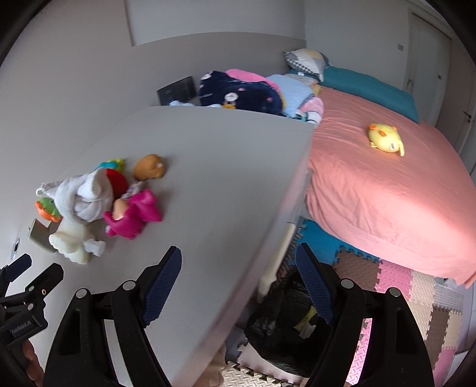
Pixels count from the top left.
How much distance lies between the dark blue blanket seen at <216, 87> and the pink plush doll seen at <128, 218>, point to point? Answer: 55.7 centimetres
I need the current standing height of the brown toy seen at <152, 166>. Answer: 2.9 centimetres
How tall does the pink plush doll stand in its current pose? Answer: 3.7 centimetres
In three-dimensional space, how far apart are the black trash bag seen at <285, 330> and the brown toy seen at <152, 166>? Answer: 79.7 centimetres
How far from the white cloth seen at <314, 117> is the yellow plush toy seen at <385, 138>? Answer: 38.1 centimetres
